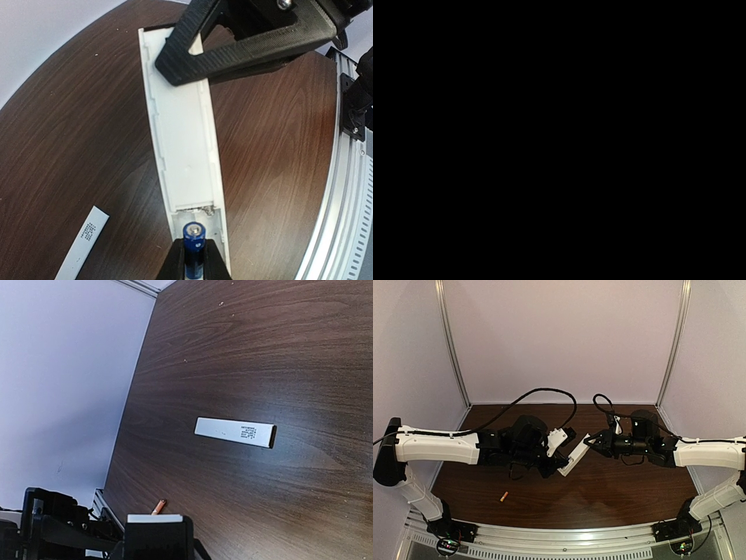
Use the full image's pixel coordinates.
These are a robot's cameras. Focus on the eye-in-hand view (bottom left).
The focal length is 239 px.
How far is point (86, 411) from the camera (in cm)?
73.2
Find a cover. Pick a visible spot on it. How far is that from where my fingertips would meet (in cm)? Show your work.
Where the fingertips would meet: pixel (158, 551), depth ≈ 9.2 cm
Cover: pixel (235, 431), depth ≈ 31.7 cm
Forward = object depth − fingertip depth = 31.7 − 9.2 = 22.5 cm
Right of the fingertips ≈ 11.1 cm
Down from the fingertips ≈ -4.4 cm
Straight-line distance = √(forward² + right² + down²) = √(22.5² + 11.1² + (-4.4)²) = 25.5 cm
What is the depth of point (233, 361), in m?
0.354
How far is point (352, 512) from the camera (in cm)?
15.7
